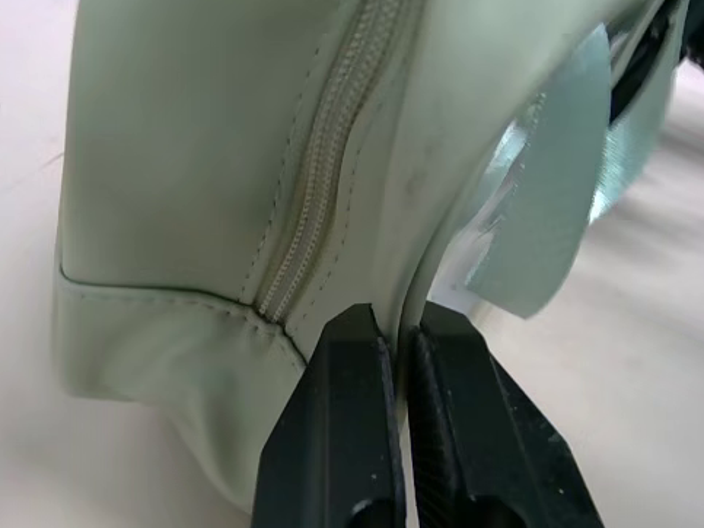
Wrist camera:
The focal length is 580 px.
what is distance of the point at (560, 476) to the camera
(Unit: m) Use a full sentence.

As far as I can tell, the point at (560, 476) is 0.062 meters from the camera.

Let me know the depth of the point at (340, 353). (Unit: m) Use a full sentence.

From where the picture was taken, the point at (340, 353) is about 0.073 meters away.

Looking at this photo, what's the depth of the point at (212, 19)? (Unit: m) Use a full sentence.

The point at (212, 19) has a depth from the camera of 0.086 meters.

